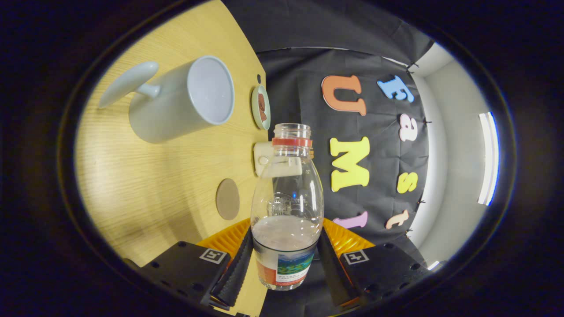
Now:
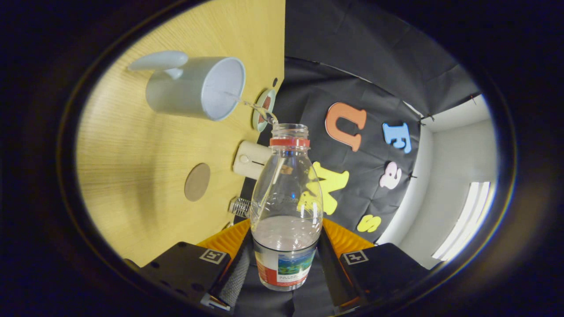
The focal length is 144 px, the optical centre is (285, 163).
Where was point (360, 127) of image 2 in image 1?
[358, 91]
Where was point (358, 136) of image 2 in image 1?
[361, 100]
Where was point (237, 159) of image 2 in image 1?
[257, 163]
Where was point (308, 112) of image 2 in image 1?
[304, 94]
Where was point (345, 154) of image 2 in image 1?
[356, 121]
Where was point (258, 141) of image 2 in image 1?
[269, 139]
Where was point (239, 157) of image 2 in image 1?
[258, 160]
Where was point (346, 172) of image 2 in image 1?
[365, 138]
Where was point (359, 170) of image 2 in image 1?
[376, 132]
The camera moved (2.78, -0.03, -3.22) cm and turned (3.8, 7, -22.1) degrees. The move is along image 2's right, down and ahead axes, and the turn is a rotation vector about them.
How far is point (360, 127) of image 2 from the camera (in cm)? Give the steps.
Match in image 1: (358, 91)
Lens distortion: too large to triangulate
Depth by eye ≈ 88.2 cm
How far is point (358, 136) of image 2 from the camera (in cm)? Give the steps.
Match in image 1: (361, 100)
Lens distortion: too large to triangulate
Depth by eye ≈ 88.8 cm
